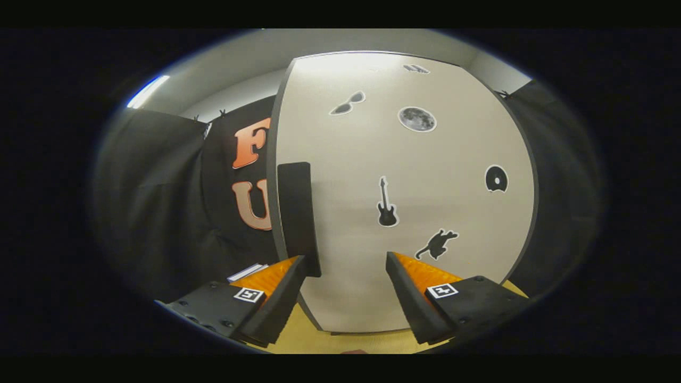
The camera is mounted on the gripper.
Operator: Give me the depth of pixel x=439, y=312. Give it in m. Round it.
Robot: Estimated at 0.06 m.
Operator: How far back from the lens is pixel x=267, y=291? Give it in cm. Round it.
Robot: 9 cm from the camera.
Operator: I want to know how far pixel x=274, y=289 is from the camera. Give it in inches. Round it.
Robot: Close to 4 in.
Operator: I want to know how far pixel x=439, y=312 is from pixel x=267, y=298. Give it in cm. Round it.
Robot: Somewhere around 9 cm.
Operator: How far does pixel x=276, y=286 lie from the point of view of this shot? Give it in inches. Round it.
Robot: About 4 in.
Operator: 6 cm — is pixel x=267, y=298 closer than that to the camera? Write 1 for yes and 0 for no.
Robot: 0
